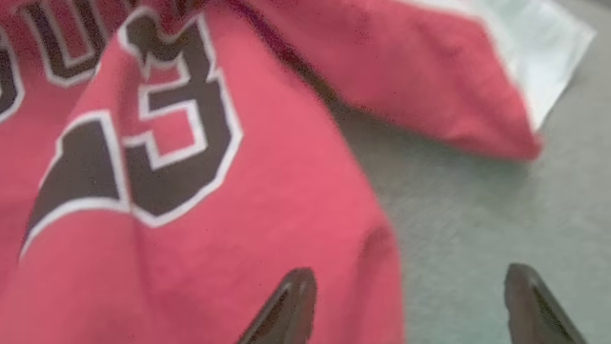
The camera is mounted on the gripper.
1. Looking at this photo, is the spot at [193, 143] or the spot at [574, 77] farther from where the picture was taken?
The spot at [574, 77].
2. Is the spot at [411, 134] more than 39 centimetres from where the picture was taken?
No.
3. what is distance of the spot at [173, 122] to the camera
16.2 centimetres.
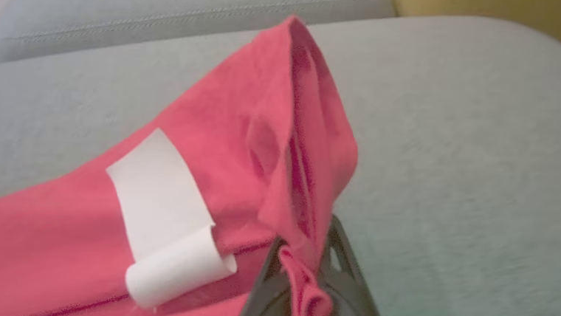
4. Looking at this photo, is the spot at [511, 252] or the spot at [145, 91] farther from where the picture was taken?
The spot at [145, 91].
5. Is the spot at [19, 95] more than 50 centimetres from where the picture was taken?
No.
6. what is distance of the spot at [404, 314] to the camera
13.9 centimetres.
